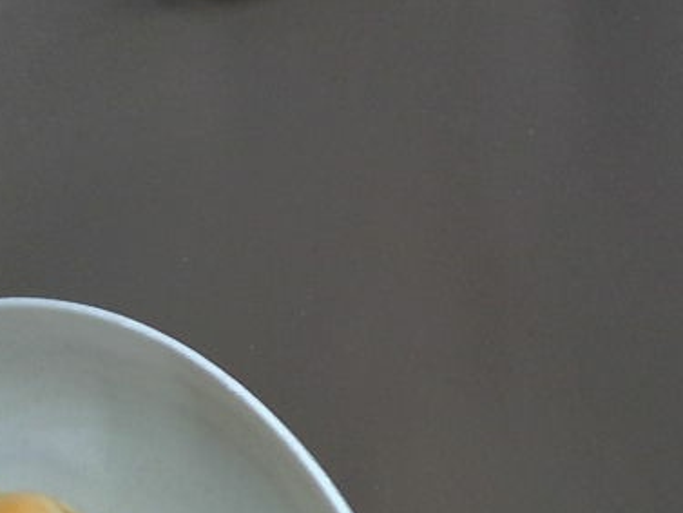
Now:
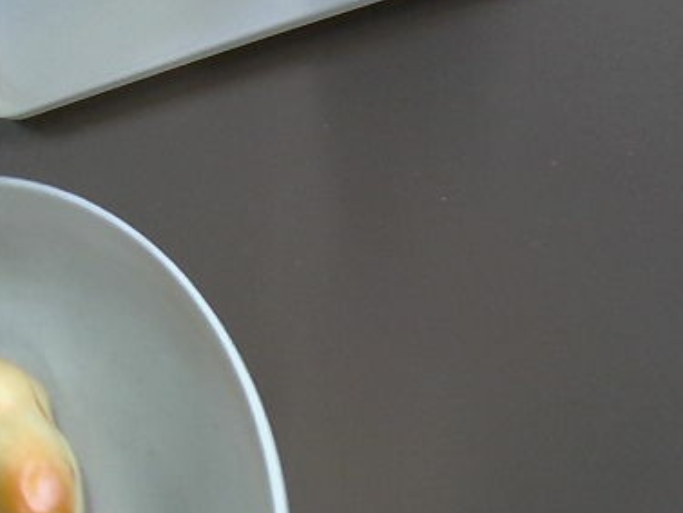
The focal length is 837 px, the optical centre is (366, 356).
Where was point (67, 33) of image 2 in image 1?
out of view
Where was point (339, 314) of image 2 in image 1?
[582, 188]
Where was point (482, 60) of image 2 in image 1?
out of view
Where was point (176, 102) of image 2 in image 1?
out of view
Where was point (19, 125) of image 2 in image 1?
out of view
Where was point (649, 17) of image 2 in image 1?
out of view
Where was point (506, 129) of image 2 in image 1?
out of view
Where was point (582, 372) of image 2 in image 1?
out of view
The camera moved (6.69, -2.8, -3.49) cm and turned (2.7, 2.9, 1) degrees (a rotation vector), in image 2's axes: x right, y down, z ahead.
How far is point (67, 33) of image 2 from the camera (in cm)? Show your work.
Match in image 1: out of view, so can't triangulate
Depth ≈ 37.2 cm
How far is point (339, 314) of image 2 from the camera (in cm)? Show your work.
Match in image 1: (582, 188)
Lens distortion: small
Without the rotation = (582, 188) rotated by (-2.7, -2.9, -1) degrees = (533, 227)
Parallax in x = 533 - 339 = 194 px
Pixels from centre = 533 - 366 = 167 px
Depth = (focal length × move right - pixels from centre × move ahead) / parallax = (837 × 6.69 - 167 × (-3.49)) / 194 = (5599.53 - (-582.83)) / 194 = 6182.36 / 194 = 31.9 cm
